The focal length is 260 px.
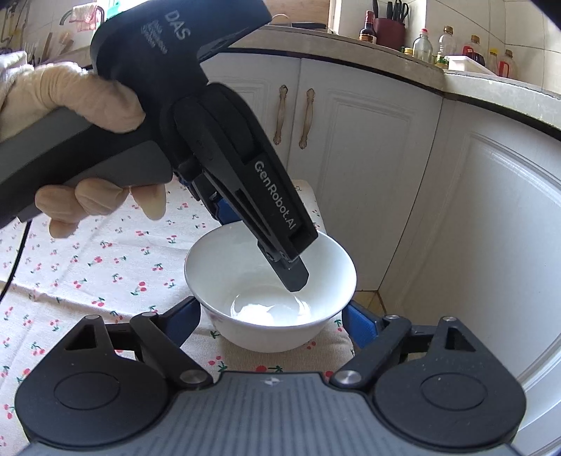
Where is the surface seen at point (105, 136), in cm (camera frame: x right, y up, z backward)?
(-7.6, 4.7, -9.5)

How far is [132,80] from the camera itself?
0.08 m

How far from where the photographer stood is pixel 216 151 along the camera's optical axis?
0.301ft

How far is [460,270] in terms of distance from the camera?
0.47 m

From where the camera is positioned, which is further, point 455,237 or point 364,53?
point 455,237

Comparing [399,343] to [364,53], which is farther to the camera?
[364,53]

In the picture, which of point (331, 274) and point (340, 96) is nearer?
point (331, 274)

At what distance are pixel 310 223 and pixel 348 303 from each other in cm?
4.6

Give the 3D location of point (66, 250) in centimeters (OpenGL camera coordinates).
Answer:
(-24.6, -1.3, -24.2)

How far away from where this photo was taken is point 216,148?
90 millimetres

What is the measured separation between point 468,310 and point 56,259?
0.71 metres

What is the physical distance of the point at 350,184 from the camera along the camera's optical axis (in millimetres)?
650

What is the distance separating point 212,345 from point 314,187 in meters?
0.55

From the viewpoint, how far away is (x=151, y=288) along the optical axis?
0.707 feet

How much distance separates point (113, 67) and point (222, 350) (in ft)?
0.60

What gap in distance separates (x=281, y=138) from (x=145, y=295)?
496 mm

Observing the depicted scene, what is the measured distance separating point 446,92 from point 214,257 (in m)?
0.63

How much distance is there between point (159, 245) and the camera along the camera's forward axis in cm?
26.7

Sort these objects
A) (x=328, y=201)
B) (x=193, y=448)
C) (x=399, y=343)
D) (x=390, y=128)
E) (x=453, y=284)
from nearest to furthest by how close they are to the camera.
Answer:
(x=193, y=448) → (x=399, y=343) → (x=453, y=284) → (x=390, y=128) → (x=328, y=201)

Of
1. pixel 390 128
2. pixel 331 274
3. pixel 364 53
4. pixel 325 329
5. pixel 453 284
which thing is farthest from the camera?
pixel 390 128

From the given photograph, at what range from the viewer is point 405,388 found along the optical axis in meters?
0.05

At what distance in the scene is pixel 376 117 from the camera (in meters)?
0.54

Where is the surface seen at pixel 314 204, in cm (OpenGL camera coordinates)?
(6.3, 5.2, -37.6)
